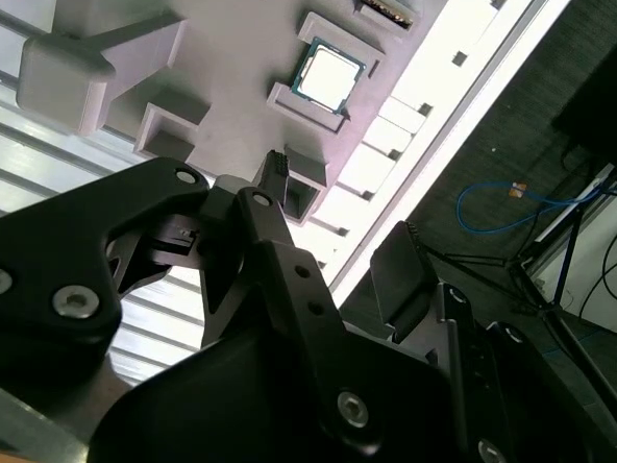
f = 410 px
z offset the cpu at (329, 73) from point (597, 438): 181mm
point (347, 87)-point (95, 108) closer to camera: point (95, 108)
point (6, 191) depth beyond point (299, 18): 72mm
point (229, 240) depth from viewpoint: 110mm
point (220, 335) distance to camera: 97mm
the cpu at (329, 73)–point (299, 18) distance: 39mm
